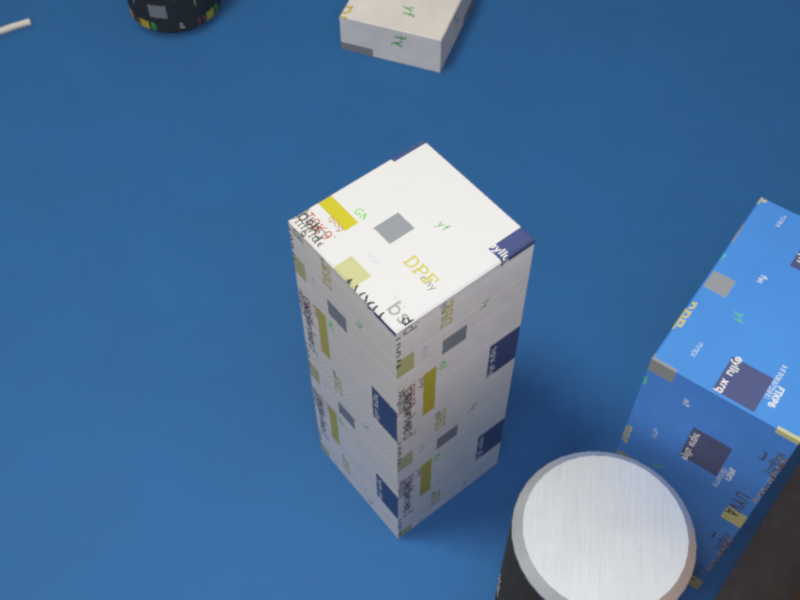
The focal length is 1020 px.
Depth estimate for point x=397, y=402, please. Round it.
Around 41 centimeters.
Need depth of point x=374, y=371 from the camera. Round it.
Roughly 41 centimeters.
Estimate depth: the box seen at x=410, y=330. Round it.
Roughly 37 centimeters.
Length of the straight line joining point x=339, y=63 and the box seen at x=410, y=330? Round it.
approx 40 centimeters
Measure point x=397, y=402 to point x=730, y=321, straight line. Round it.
It's about 13 centimeters.
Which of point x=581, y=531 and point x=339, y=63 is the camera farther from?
It's point x=339, y=63.
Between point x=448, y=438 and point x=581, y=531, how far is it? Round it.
They're about 9 centimeters apart.
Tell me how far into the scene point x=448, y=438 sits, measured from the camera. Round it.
About 47 centimeters from the camera.
